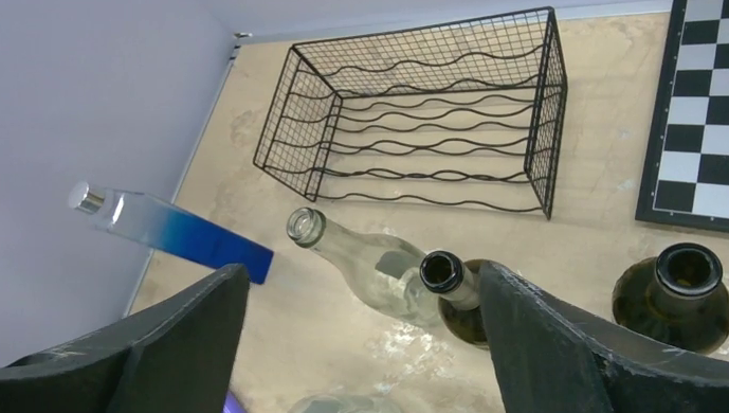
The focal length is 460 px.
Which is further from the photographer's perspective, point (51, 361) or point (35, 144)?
point (35, 144)

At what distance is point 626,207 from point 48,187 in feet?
2.912

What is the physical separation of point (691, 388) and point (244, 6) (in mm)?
1021

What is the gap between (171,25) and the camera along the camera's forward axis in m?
0.939

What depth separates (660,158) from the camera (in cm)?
51.7

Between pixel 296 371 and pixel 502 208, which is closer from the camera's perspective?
pixel 502 208

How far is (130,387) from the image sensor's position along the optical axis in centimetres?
7.8

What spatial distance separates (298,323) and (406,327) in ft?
0.571

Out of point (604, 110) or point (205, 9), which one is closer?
point (604, 110)

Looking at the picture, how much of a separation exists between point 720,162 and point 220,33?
0.961 metres

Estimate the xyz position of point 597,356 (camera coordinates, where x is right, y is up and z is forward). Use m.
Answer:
(0.039, -0.025, 0.076)

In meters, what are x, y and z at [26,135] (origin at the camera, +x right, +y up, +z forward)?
(-0.554, 0.117, 0.749)

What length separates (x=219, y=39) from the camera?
3.421 ft

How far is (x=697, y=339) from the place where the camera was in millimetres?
299

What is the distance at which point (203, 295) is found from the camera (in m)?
0.116

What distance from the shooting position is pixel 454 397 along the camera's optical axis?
1.787 ft

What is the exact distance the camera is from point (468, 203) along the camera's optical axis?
24.71 inches

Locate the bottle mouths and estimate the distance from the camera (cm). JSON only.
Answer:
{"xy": [442, 271], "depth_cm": 30.8}
